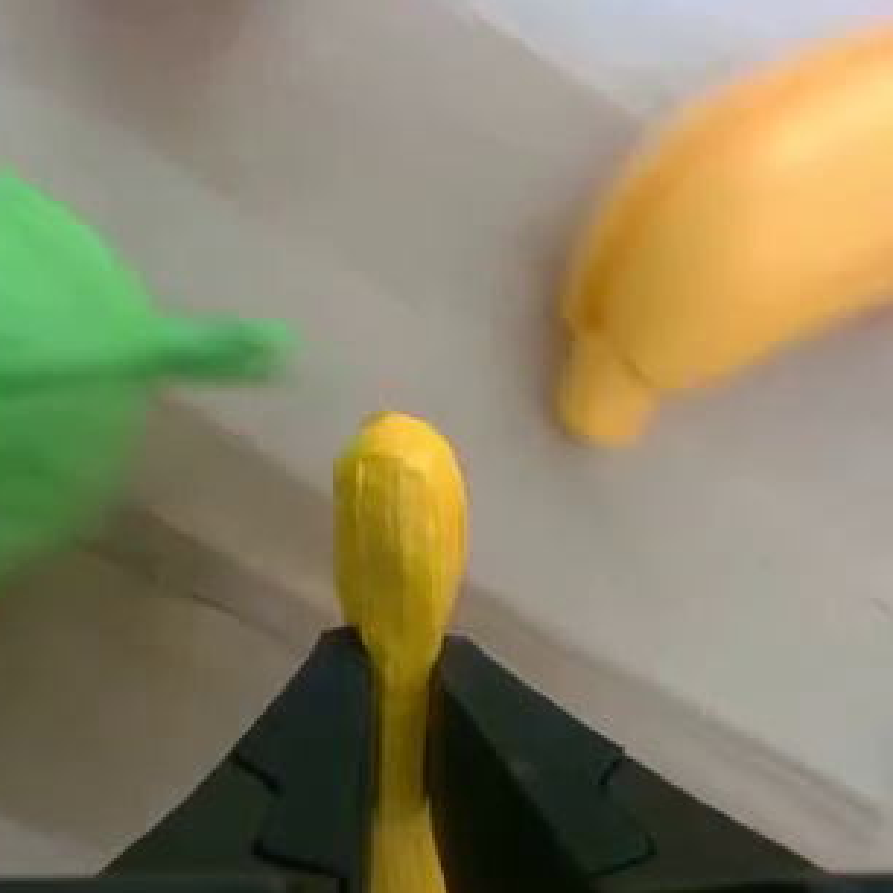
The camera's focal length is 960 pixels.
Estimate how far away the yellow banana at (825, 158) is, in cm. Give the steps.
True size ≈ 3.5 cm
Opposite edges: (793, 62), (875, 306)
Size in pixels = √((875 − 793)² + (306 − 62)²) = 257 px
Depth = focal length × true size ÷ size in pixels = 960 × 3.5 ÷ 257 = 13.1 cm
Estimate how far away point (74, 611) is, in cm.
13.0
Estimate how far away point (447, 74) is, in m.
0.14
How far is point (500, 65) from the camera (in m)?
0.14
